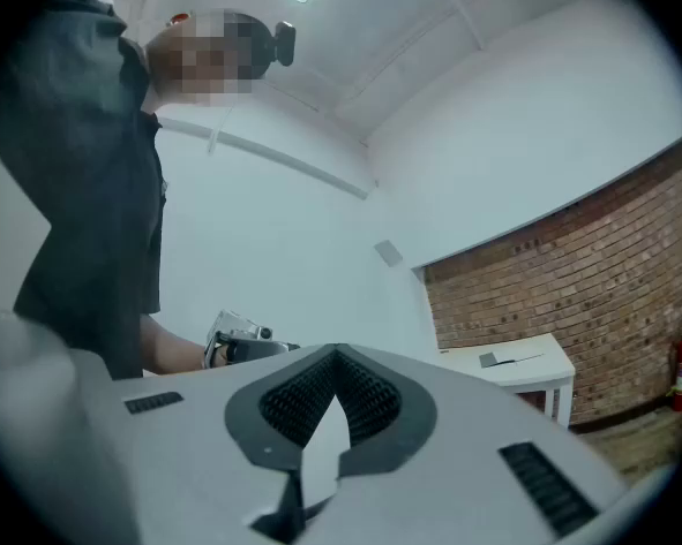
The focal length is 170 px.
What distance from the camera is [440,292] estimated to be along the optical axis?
125.6 cm

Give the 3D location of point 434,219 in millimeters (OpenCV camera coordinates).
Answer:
(697, -390, 1172)

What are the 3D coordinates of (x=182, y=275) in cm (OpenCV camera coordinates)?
(-61.1, 2.1, 53.9)

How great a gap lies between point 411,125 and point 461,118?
0.514m

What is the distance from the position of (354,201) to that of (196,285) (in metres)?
1.255

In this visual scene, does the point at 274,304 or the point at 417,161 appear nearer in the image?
the point at 274,304

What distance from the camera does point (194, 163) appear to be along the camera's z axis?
0.649 metres

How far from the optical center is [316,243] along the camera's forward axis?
3.321 feet

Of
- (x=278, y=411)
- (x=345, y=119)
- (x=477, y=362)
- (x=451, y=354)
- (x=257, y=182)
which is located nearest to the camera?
(x=278, y=411)

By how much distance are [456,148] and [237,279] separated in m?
1.697

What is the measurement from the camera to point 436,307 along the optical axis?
4.146 ft

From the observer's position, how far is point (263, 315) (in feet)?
2.299

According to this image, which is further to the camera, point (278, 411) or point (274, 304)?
point (274, 304)

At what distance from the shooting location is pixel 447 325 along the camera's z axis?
3.874 ft

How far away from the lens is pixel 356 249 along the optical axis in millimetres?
1214

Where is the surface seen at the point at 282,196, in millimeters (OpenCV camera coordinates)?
(-351, -451, 951)

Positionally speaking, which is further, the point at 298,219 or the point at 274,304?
the point at 298,219

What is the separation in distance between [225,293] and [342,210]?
95.9 cm

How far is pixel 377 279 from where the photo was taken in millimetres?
1259

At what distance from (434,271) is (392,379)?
4.721 ft

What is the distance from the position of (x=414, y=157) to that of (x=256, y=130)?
51.45 inches

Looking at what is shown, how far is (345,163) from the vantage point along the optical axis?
4.693ft

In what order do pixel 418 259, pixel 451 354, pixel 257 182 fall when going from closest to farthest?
1. pixel 257 182
2. pixel 451 354
3. pixel 418 259
